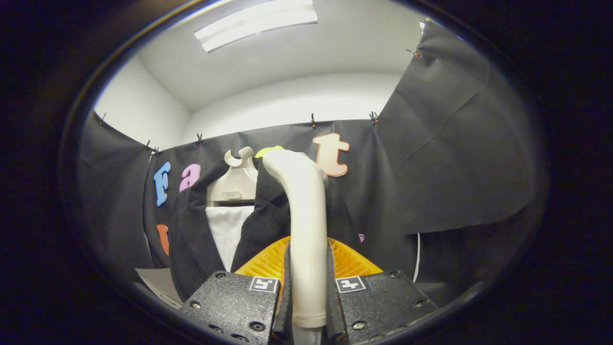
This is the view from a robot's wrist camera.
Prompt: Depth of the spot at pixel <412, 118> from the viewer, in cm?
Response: 50 centimeters, roughly.

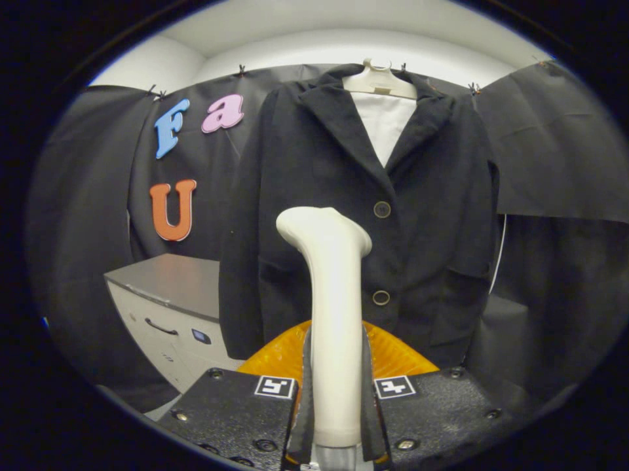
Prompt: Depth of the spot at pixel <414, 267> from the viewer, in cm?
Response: 24 centimeters, roughly.

